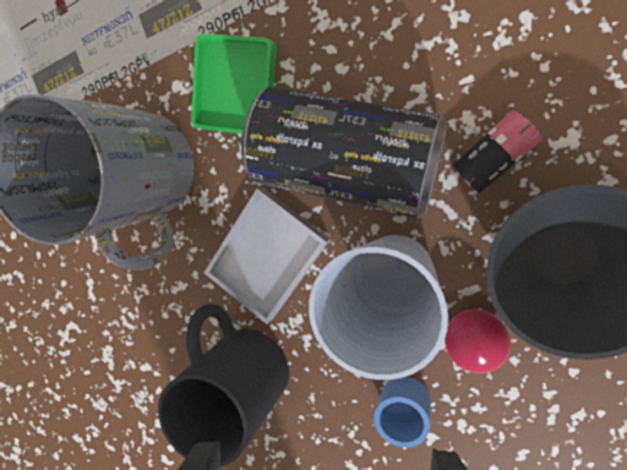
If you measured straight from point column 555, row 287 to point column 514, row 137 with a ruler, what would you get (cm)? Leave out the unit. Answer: 10.7
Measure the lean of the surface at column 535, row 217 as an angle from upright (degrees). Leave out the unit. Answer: 36
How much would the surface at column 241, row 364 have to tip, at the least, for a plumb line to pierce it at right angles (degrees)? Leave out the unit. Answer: 90
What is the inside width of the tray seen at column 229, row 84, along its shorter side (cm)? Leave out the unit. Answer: 5.6
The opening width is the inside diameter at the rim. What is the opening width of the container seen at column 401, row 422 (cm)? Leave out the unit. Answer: 3.2
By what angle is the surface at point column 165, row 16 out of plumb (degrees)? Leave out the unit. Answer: 90
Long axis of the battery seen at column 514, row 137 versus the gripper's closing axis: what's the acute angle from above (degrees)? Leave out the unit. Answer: 46
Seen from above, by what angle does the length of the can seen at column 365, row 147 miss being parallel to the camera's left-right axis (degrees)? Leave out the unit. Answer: 10
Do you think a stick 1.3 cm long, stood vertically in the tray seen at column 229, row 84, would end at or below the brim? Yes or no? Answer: No.
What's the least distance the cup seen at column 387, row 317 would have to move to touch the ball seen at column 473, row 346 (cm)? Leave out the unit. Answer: 1.9
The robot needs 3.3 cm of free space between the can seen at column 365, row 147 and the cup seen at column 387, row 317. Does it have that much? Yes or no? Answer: No.
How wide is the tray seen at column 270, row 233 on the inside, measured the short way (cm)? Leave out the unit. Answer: 6.1
